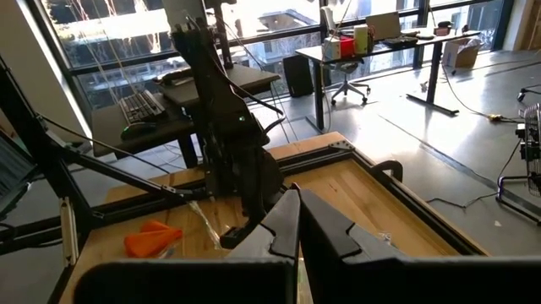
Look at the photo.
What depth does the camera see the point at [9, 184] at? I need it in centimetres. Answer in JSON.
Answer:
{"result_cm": 245.0}
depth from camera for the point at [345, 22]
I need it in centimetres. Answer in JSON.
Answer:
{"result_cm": 360.1}
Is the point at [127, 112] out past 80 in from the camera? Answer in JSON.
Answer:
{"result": false}
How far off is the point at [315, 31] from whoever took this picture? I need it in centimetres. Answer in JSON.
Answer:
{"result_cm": 366.6}
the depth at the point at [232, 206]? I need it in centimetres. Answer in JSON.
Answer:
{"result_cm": 68.9}
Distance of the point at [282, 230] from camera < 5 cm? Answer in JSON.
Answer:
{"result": false}
